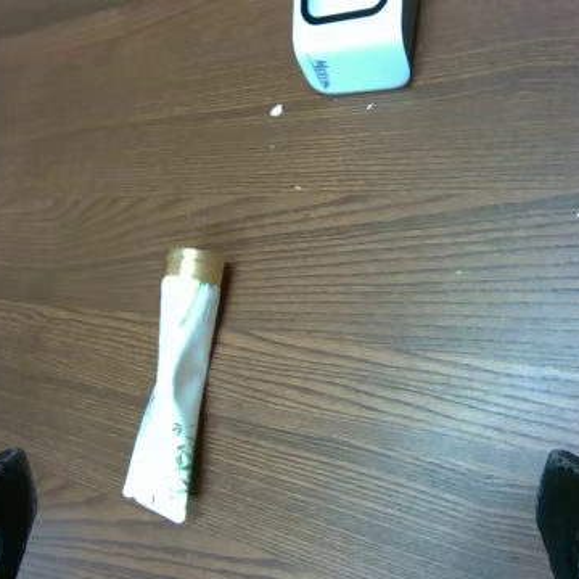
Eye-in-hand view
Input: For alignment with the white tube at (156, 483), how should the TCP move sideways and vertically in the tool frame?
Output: Approximately 3.9 inches left and 9.3 inches down.
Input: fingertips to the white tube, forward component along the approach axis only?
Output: Around 9.2 inches to go.
